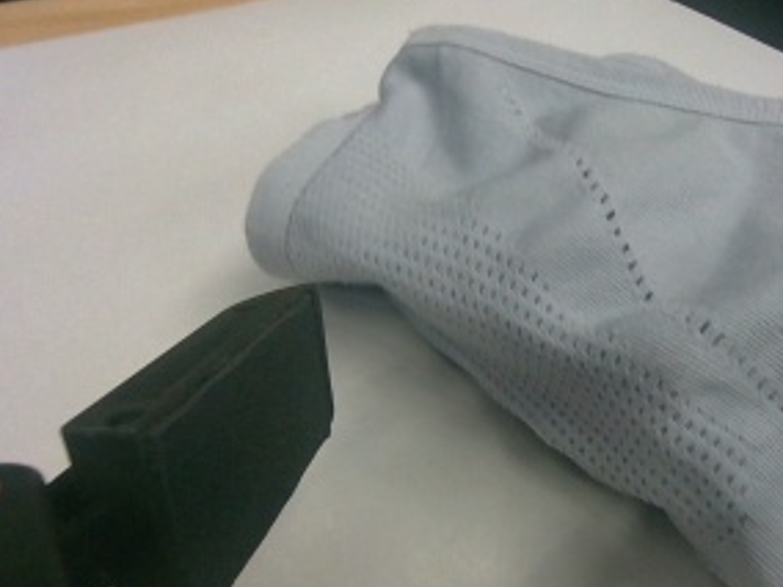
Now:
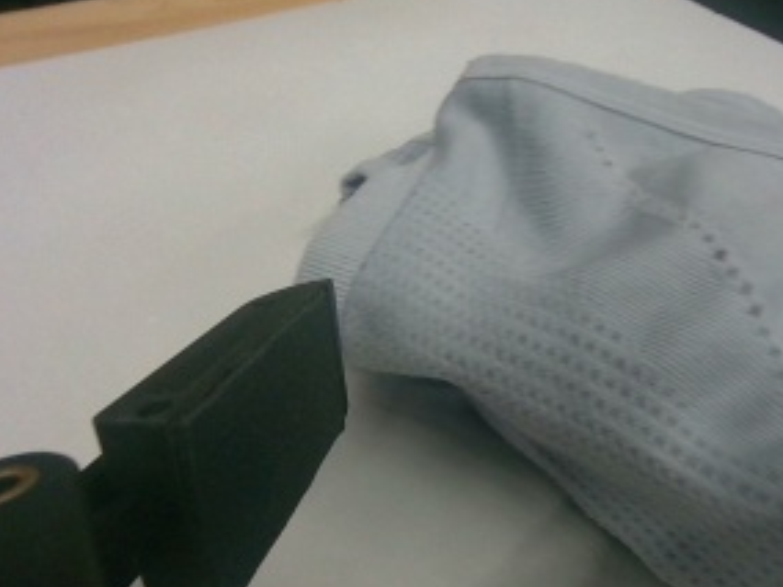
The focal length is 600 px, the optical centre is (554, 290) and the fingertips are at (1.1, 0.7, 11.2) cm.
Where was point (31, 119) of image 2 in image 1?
[33, 91]
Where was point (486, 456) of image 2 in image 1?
[407, 353]
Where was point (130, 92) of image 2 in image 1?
[122, 67]
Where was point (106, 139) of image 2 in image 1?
[99, 107]
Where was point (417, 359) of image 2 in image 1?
[342, 260]
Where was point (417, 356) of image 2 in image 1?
[342, 257]
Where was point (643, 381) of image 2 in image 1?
[515, 269]
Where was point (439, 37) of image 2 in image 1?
[407, 19]
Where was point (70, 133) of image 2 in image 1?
[67, 102]
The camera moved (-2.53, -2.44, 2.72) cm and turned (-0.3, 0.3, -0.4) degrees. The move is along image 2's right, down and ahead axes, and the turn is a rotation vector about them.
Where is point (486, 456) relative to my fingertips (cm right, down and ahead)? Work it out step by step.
In image 1: (407, 353)
Lens distortion: small
Corrected for the turn = (407, 353) rotated by (0.3, -0.3, 0.4) degrees = (403, 349)
Shift in y = 349 − 456 = -107 px
Pixels from centre = 349 − 290 = 59 px
Depth = (focal length × move down − pixels from centre × move ahead) ÷ shift = (600 × (-2.44) − 59 × 2.72) ÷ (-107) = (-1464 − 160.48) ÷ (-107) = -1624.48 ÷ (-107) = 15.2 cm
Right of the camera = (x − centre x) × depth ÷ focal length = (486 − 554) × 15.2 ÷ 600 = -1.7 cm
Down from the camera = (y − centre y) × depth ÷ focal length = (456 − 290) × 15.2 ÷ 600 = 4.2 cm
Offset = (right, down, depth) − fingertips = (-1.7, 4.2, 15.2) − (1.1, 0.7, 11.2) = (-2.8, 3.5, 4.0) cm
Between the fingers? no
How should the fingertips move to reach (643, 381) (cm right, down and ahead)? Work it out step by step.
In image 1: (515, 269)
Lens distortion: small
Corrected for the turn = (515, 269) rotated by (0.3, -0.3, 0.4) degrees = (512, 266)
Shift in x = 512 − 643 = -131 px
Pixels from centre = 512 − 554 = -42 px
Depth = (focal length × move right − pixels from centre × move ahead) ÷ shift = (600 × (-2.53) − (-42) × 2.72) ÷ (-131) = (-1518 − (-114.24)) ÷ (-131) = -1403.76 ÷ (-131) = 10.7 cm
Right of the camera = (x − centre x) × depth ÷ focal length = (643 − 554) × 10.7 ÷ 600 = 1.6 cm
Down from the camera = (y − centre y) × depth ÷ focal length = (381 − 290) × 10.7 ÷ 600 = 1.6 cm
Offset = (right, down, depth) − fingertips = (1.6, 1.6, 10.7) − (1.1, 0.7, 11.2) = (0.5, 0.9, -0.5) cm
Between the fingers? yes
